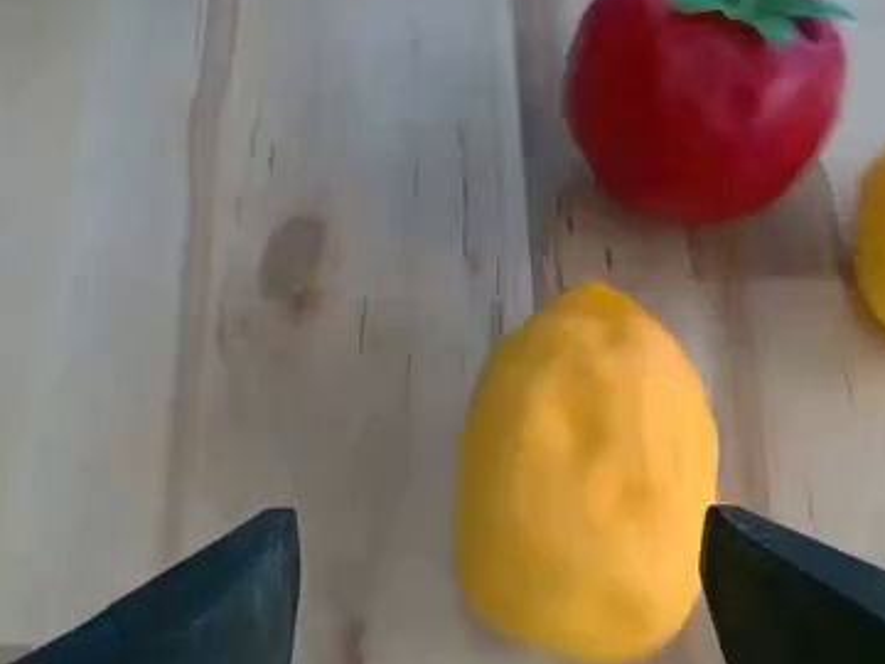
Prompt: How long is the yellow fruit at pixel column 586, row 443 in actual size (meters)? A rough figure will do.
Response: 0.07 m.

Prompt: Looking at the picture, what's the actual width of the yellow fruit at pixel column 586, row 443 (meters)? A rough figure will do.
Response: 0.05 m.

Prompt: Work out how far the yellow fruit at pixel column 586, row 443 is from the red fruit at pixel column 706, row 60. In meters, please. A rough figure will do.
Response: 0.09 m.

